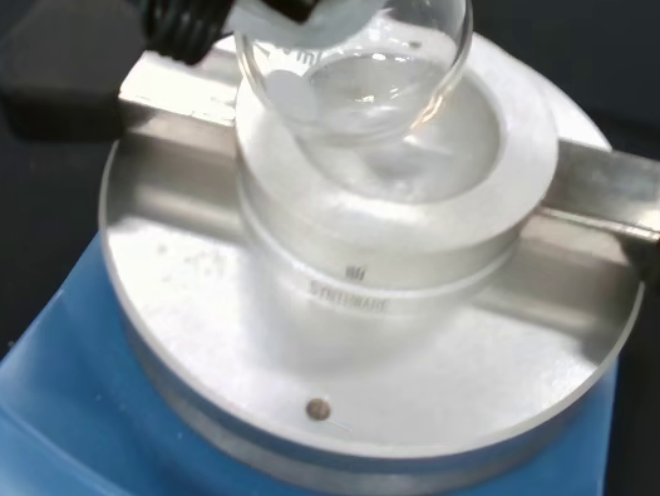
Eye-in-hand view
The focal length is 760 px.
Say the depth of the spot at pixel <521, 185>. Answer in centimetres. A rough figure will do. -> 18 cm.
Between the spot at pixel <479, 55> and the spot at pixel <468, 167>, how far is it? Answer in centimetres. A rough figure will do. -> 3 cm.
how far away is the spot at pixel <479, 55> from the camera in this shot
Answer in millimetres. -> 200 mm.
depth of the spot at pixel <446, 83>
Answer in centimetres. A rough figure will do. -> 16 cm.
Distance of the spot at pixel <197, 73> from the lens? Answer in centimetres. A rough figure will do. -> 19 cm.
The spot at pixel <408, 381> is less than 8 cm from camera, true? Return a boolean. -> False
